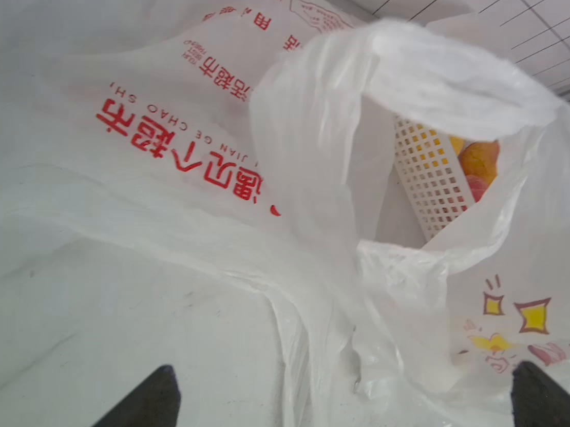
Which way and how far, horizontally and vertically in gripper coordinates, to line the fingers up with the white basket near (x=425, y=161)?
Shift 0.104 m to the right and 0.066 m down.
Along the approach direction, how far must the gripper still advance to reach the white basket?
0.287 m from the fingertips.
